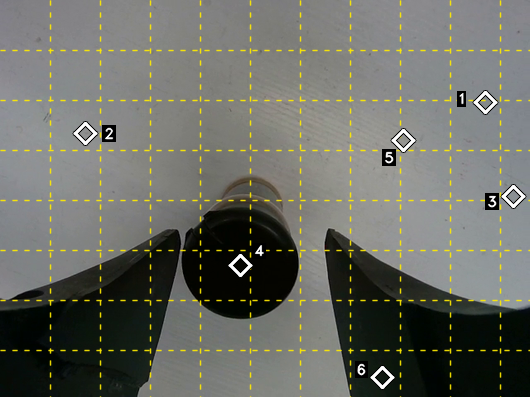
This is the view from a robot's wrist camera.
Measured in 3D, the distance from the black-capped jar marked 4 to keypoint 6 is 5.2 cm.
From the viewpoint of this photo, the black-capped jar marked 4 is 10.8 cm away.
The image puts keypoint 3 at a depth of 21.2 cm.
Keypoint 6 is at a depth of 8.2 cm.
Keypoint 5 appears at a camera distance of 20.4 cm.
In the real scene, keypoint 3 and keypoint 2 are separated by 28.0 cm, point to point.
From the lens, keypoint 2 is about 20.2 cm away.
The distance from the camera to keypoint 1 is 20.0 cm.
